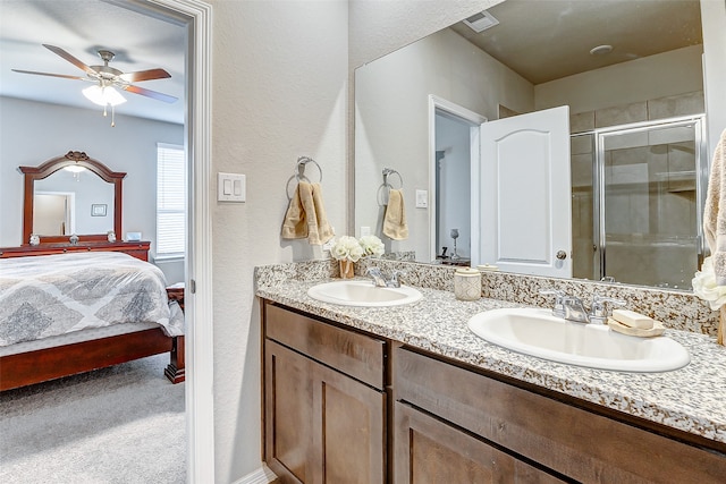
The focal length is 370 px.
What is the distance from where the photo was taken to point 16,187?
4.16 m

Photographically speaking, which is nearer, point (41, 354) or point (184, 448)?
point (184, 448)

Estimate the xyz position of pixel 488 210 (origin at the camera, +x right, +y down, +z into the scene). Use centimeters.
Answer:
(50, -13, 146)

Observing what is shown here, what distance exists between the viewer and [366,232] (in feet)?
6.29

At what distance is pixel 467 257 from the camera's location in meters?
1.53

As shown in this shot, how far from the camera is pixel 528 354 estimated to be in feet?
2.57

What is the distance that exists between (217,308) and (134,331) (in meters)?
1.60

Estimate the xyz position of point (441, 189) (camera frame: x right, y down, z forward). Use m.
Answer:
(0.35, -0.23, 1.64)

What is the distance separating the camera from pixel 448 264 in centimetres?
159

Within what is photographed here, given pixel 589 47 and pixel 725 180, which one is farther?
pixel 589 47

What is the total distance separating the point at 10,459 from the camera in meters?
1.79

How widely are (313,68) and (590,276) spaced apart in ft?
4.94

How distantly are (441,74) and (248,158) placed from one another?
2.98 feet

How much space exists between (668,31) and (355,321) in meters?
1.23

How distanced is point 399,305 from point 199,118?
1035mm

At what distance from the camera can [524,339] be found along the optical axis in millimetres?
1095

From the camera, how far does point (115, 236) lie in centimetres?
465

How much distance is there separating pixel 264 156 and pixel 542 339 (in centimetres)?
128

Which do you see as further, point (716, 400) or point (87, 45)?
point (87, 45)

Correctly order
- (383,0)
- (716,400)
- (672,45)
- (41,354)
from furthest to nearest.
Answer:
(41,354) > (383,0) > (672,45) > (716,400)

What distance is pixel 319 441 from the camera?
125 centimetres

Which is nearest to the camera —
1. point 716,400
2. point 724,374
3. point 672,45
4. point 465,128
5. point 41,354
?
point 716,400

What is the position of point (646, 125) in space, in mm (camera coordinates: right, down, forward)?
(834, -344, 1084)
